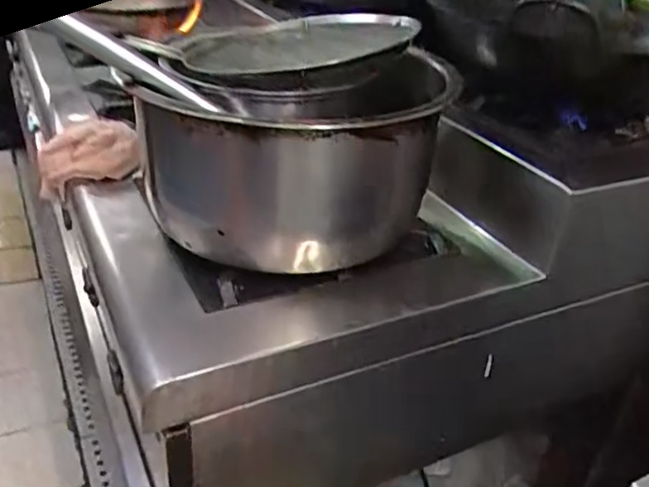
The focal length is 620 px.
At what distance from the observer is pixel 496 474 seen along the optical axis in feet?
3.679

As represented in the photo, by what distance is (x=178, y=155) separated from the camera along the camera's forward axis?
56.7cm

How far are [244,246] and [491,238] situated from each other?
11.98 inches

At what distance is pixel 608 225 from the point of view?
788mm

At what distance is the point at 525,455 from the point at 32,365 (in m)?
1.157

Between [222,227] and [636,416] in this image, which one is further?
[636,416]

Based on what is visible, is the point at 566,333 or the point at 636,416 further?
the point at 636,416

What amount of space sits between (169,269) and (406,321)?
24.6cm

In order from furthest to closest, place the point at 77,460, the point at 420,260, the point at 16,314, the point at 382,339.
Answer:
the point at 16,314, the point at 77,460, the point at 420,260, the point at 382,339

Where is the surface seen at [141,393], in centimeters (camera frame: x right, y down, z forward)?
(-14.8, 12.2, 49.8)

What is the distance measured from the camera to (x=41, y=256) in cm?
189.2

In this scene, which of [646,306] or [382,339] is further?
[646,306]

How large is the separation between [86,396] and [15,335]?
31.9 cm

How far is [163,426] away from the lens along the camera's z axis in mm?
514

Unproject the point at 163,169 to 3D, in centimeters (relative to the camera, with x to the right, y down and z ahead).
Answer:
(-15.4, -7.1, 59.0)

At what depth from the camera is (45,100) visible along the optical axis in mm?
1003

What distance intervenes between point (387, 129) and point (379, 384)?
0.846ft

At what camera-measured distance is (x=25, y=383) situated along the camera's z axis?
1.476 metres

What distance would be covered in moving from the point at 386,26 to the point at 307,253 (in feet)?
1.035

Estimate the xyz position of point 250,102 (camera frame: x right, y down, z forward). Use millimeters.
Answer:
(-71, -134, 586)

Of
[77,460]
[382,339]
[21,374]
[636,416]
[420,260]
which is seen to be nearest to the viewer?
[382,339]

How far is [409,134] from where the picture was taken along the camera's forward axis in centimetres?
55.5

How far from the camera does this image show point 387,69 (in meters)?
0.568
